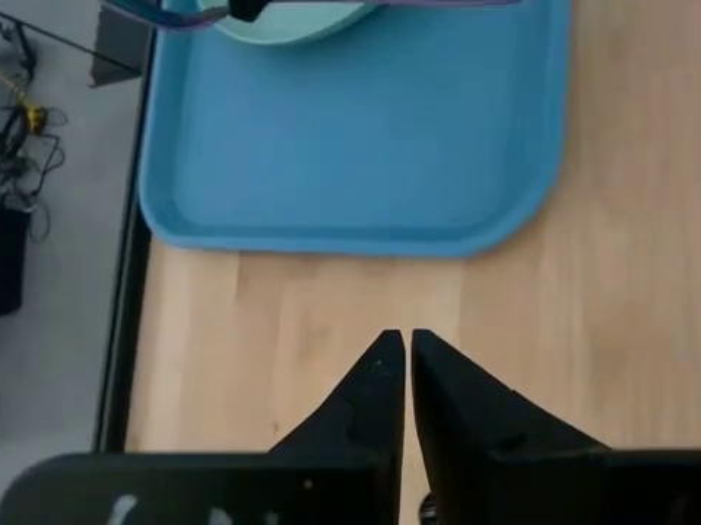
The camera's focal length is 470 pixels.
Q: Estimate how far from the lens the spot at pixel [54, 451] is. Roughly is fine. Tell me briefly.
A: The range from the camera to the spot at pixel [54, 451] is 1.91 m.
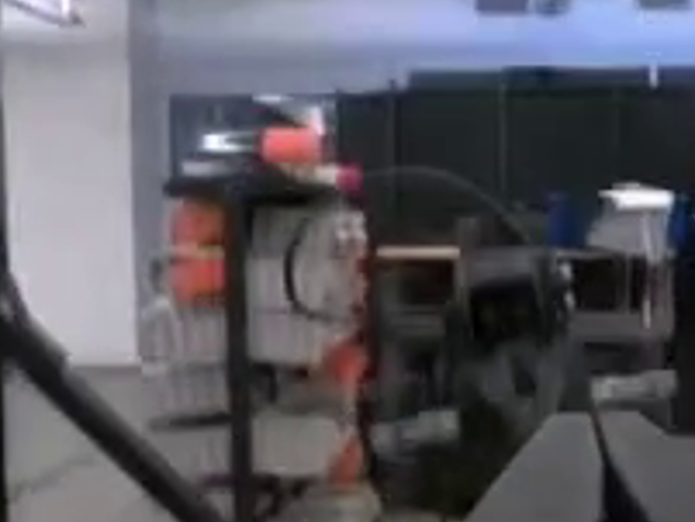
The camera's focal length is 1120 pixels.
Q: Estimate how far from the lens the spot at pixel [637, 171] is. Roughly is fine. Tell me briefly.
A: The range from the camera to the spot at pixel [637, 171] is 4.87 m.
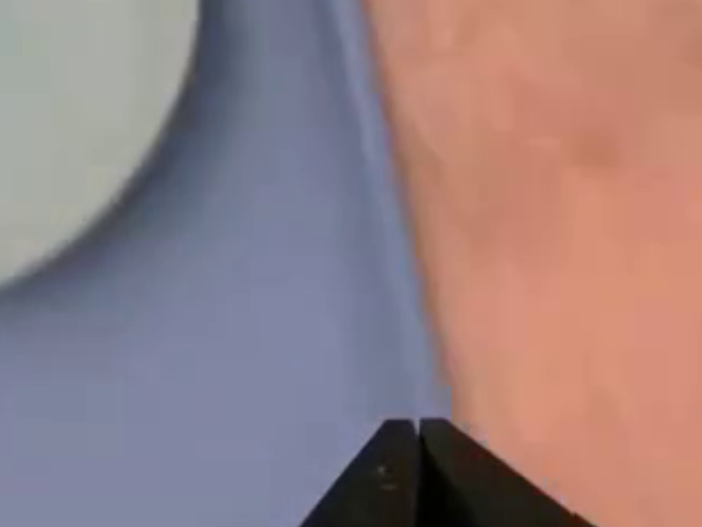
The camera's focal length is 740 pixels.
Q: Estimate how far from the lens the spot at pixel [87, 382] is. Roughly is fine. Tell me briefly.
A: The range from the camera to the spot at pixel [87, 382] is 0.31 m.
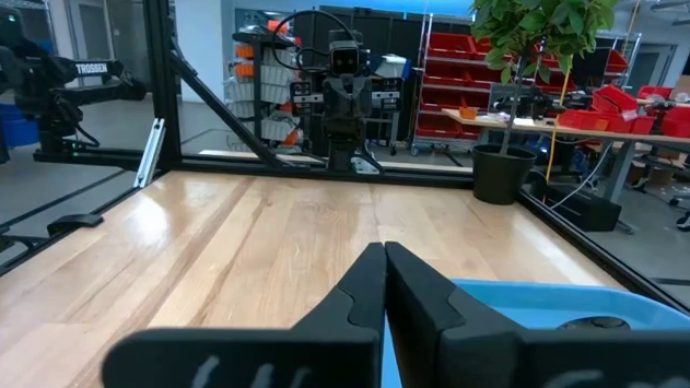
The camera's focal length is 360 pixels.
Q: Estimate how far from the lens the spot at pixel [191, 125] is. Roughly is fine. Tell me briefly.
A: The range from the camera to the spot at pixel [191, 125] is 4.04 m.
